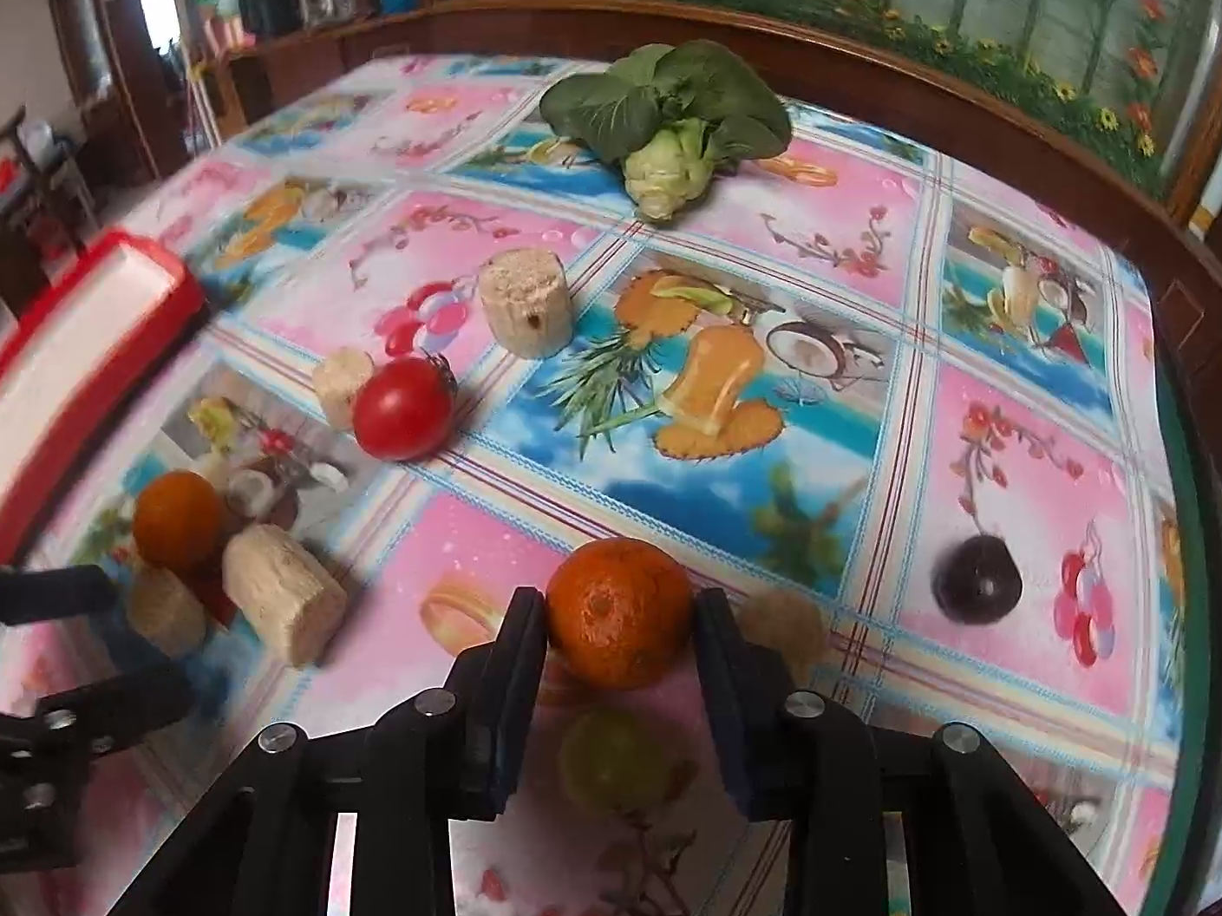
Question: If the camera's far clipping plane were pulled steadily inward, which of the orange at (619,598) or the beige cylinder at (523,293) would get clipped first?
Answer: the beige cylinder

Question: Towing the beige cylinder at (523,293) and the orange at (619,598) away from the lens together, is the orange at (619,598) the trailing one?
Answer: yes

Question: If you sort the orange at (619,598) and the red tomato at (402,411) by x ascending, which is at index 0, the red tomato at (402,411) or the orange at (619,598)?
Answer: the red tomato

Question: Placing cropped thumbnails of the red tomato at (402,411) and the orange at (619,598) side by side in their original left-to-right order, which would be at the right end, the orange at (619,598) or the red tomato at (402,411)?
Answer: the orange

